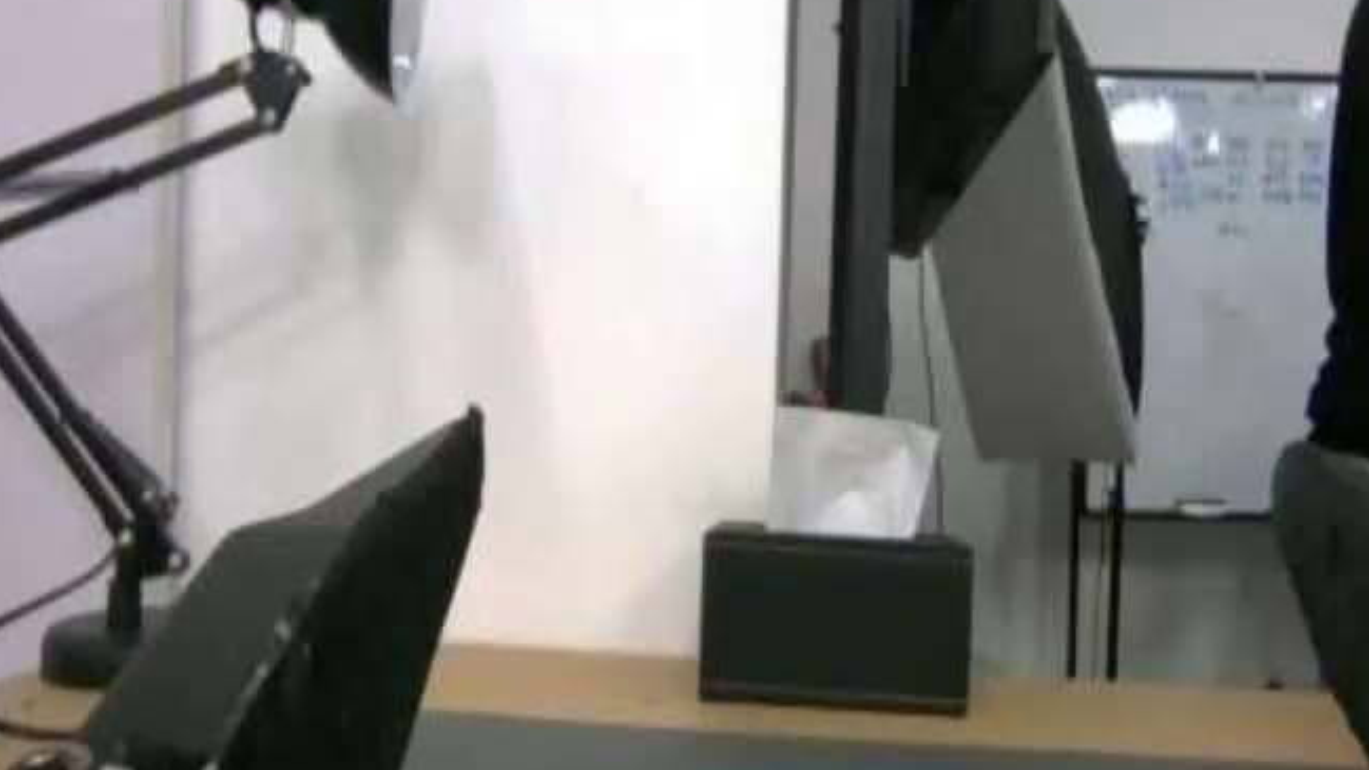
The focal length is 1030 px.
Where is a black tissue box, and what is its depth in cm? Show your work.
Location: (857, 625)
Endpoints: (704, 610), (971, 627)
Apparent size = √((971 - 704)² + (627 - 610)²) = 268 px
Physical size ≈ 19.6 cm
Distance from the camera = focal length · physical size / apparent size = 1030 · 19.6 / 268 = 75.3 cm
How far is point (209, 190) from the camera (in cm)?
92.9
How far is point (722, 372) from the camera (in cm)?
92.1
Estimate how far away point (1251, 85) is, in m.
2.903
